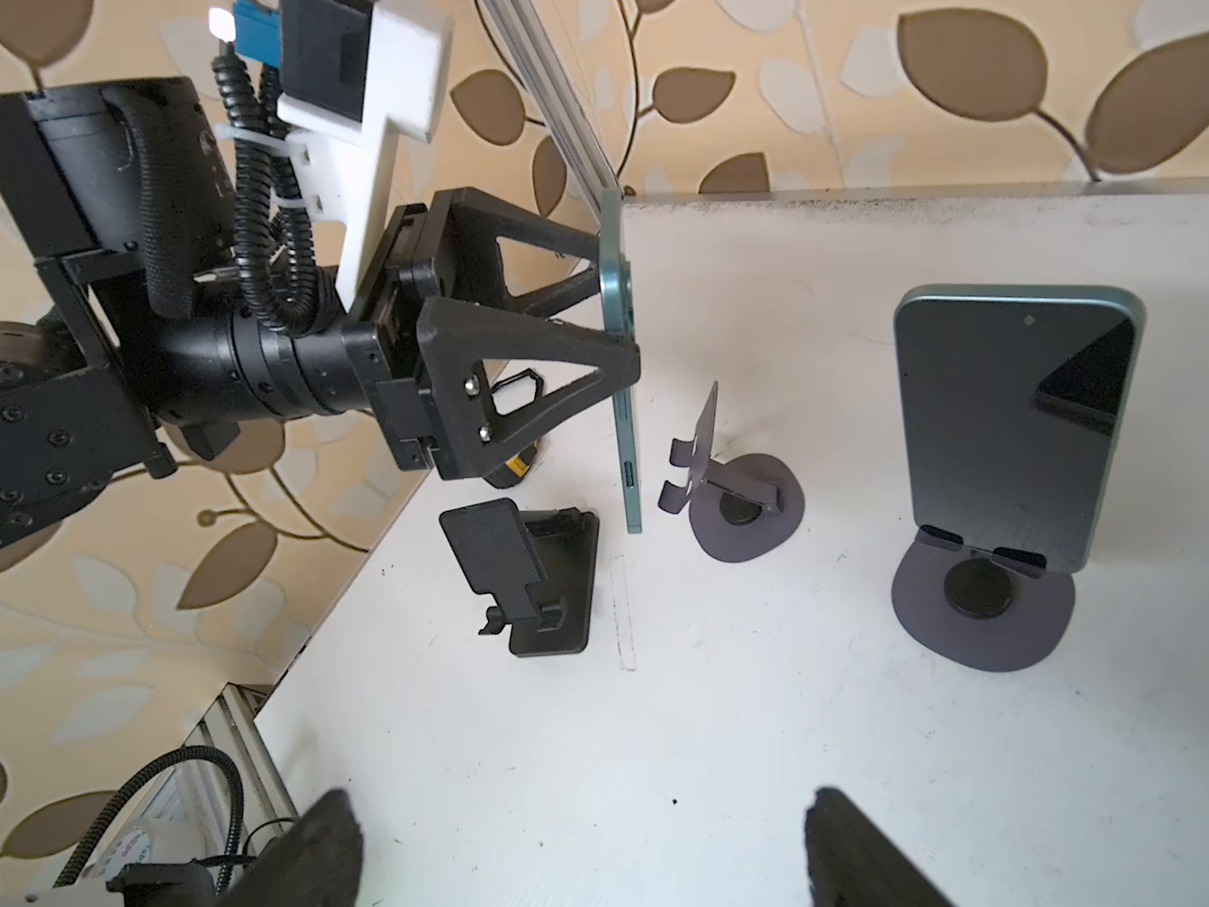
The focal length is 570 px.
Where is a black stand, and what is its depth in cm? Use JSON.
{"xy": [525, 555], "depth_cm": 40.4}
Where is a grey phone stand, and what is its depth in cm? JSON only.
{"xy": [741, 498], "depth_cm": 40.6}
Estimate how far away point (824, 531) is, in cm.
39.1
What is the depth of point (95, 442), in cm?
21.0
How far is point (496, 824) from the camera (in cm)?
40.7
